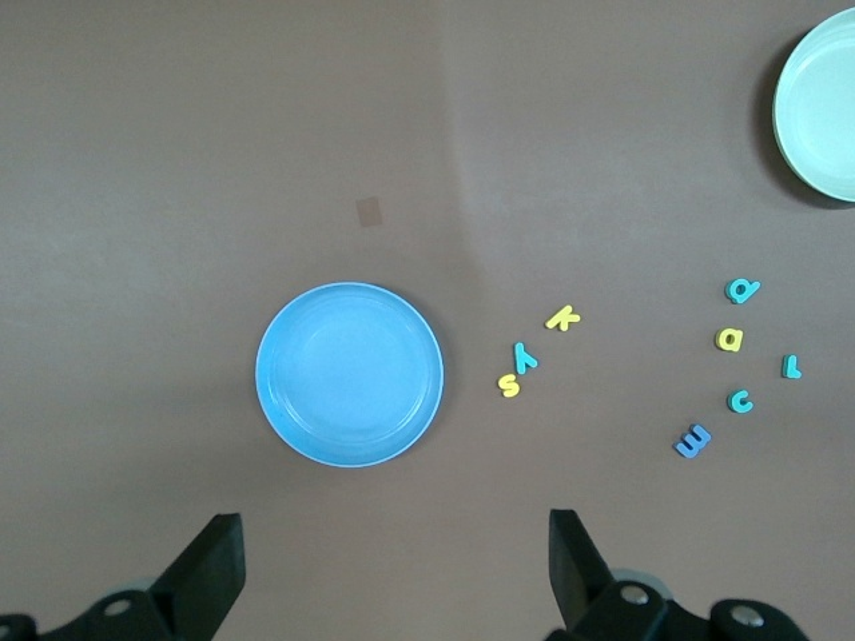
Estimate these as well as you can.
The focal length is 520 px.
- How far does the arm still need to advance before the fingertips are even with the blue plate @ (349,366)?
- Still 403 mm.
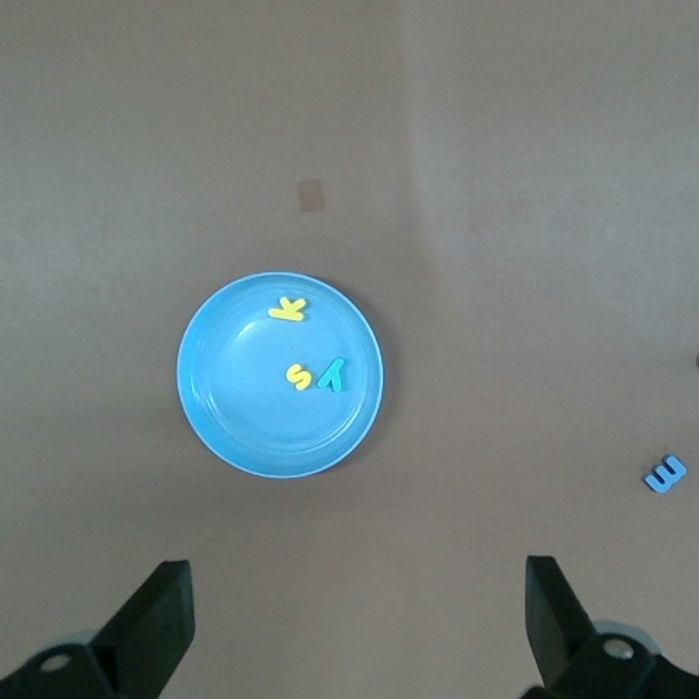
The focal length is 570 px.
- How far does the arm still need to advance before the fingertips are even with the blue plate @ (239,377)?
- Still 397 mm.
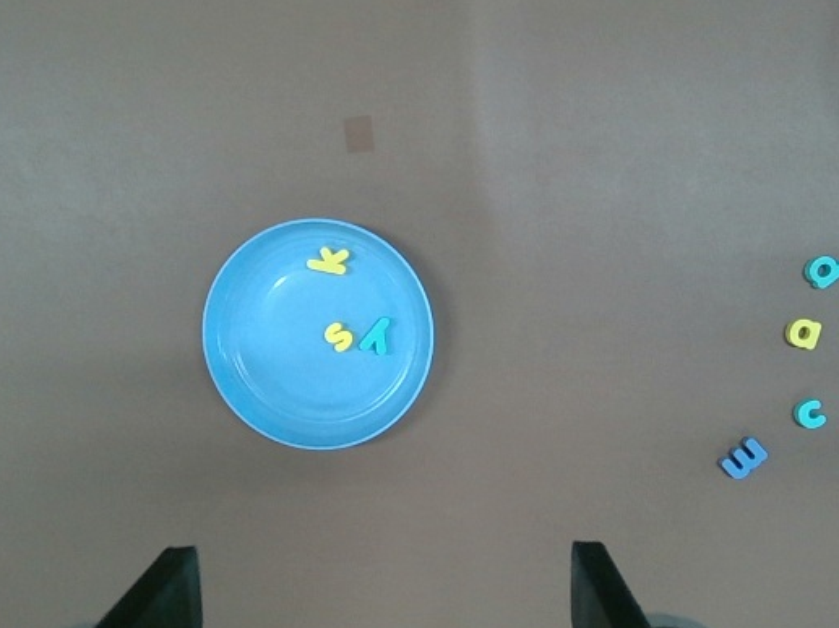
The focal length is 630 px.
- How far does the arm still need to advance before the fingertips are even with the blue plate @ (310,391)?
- Still 394 mm.
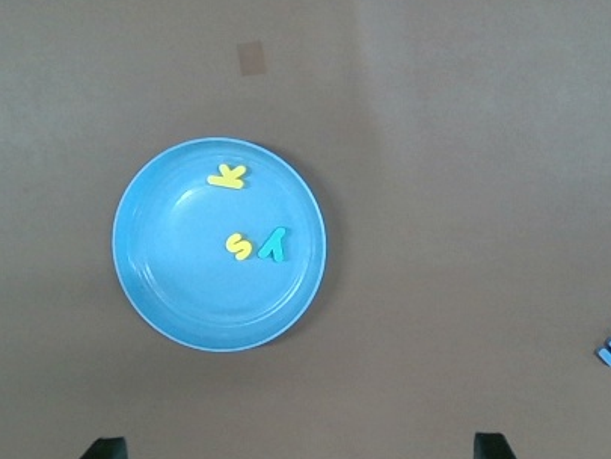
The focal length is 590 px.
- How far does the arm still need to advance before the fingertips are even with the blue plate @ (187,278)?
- Still 396 mm.
